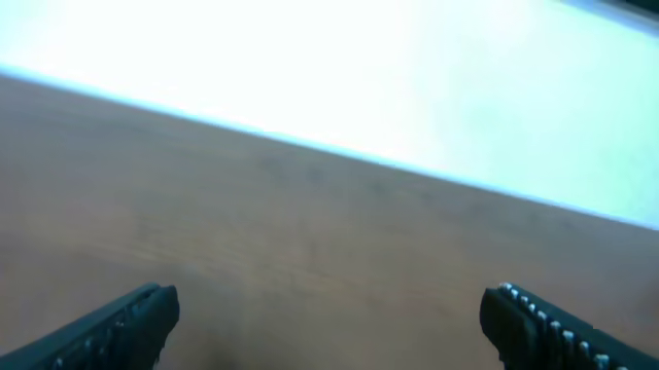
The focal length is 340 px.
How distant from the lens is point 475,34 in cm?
55.5

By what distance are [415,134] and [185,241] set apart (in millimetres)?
449

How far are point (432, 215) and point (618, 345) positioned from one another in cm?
51.1

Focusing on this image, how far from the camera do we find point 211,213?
41.4cm

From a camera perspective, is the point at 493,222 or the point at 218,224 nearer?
the point at 218,224

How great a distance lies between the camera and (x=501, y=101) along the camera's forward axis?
615 mm

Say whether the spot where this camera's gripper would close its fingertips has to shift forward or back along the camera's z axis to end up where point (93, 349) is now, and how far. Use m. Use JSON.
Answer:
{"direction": "back", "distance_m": 0.028}

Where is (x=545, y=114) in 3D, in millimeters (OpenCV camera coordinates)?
(407, -136, 633)

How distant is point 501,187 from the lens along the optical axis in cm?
71.2

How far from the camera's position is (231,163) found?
0.517 meters

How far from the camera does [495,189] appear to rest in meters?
0.713

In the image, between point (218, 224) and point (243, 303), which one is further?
point (218, 224)

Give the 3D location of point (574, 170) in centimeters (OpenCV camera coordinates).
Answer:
(51.2, -3.3, 70.0)

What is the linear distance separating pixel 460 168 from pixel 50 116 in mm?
707

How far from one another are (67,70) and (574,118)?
915 millimetres

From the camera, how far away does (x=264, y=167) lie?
53.6 centimetres

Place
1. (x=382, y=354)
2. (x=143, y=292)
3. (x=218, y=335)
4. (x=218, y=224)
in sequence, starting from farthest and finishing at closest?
(x=218, y=224) → (x=382, y=354) → (x=218, y=335) → (x=143, y=292)

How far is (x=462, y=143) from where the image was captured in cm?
65.4

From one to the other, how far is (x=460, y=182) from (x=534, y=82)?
22.8 cm

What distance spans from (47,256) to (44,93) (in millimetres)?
374

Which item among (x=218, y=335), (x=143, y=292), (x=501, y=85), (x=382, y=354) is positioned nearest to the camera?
(x=143, y=292)

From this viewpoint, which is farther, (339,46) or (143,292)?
(339,46)

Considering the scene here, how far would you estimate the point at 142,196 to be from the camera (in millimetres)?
403

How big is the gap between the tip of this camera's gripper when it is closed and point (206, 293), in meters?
0.264

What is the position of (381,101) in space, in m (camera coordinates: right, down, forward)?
(0.089, -0.152, 0.603)

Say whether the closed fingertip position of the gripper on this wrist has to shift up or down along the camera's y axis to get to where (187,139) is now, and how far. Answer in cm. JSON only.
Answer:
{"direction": "up", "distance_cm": 10.9}

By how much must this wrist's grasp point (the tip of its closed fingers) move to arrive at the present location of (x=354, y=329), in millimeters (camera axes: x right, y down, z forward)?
(24, 111, 239)
